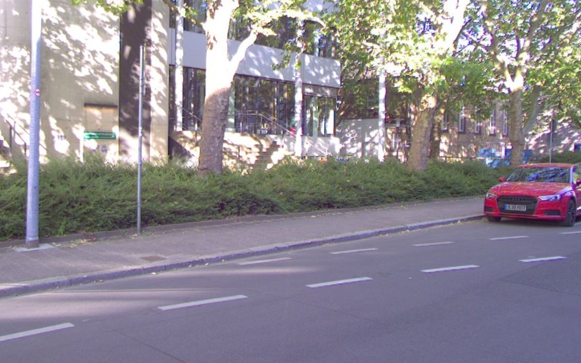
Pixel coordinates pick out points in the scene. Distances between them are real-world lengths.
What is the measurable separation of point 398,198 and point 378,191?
42.4 inches

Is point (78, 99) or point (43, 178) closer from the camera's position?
point (43, 178)

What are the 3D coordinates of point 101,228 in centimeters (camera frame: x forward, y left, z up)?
(895, 318, -78)

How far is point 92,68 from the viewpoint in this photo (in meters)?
17.1

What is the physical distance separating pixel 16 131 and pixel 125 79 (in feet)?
18.4

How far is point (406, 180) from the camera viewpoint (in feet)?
55.5

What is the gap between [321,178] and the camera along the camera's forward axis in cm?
1454

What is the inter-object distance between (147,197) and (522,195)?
28.6 feet

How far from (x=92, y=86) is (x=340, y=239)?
1066 cm

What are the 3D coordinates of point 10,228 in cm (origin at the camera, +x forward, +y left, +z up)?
(779, 423, -71)

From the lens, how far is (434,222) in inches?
526

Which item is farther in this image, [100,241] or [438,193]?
[438,193]

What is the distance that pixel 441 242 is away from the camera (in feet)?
34.0

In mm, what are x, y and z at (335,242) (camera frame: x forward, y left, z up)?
(10158, -755, -1048)

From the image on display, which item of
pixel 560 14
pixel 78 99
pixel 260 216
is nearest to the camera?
pixel 260 216

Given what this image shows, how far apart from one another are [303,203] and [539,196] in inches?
207

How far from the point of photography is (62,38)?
640 inches

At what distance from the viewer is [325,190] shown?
45.5 feet

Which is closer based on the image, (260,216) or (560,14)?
(260,216)

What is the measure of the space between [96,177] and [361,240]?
5088 mm

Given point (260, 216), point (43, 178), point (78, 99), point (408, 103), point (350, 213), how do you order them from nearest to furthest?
point (43, 178), point (260, 216), point (350, 213), point (78, 99), point (408, 103)

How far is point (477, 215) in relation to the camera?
15.2m

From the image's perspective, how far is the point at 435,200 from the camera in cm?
1748
